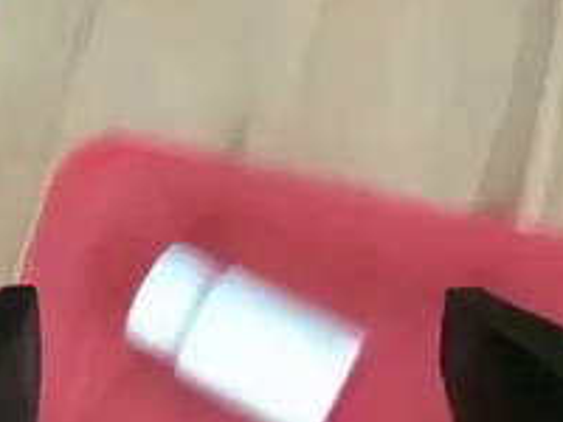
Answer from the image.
- depth at point (333,40): 14.3 inches.
- closer to camera (point (339,29) vs point (147,203)): Point (147,203).
- point (550,248) depth (from camera): 13.1 inches.
- point (246,158) distance to camera: 13.8 inches.
- camera-to-point (398,88) distance: 14.0 inches.
- point (288,37) range from camera: 14.3 inches.
